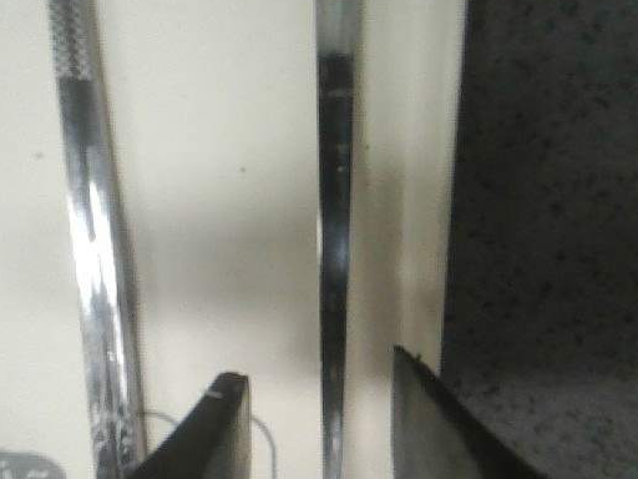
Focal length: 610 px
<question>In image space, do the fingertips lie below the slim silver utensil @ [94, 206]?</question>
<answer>Yes.</answer>
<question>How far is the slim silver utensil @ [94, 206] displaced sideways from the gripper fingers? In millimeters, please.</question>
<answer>For the slim silver utensil @ [94, 206]: 55 mm left.</answer>
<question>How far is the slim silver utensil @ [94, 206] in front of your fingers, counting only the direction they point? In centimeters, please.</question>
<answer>Roughly 4.1 cm ahead of the tips.</answer>
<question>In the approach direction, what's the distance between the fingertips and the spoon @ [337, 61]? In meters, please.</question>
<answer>About 0.041 m along the axis.</answer>
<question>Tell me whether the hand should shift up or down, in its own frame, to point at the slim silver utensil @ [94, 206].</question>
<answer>In the gripper's frame, the vertical direction toward the slim silver utensil @ [94, 206] is up.</answer>
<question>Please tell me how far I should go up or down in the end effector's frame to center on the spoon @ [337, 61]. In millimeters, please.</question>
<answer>In the gripper frame, the vertical correction needed to align with the spoon @ [337, 61] is 62 mm up.</answer>
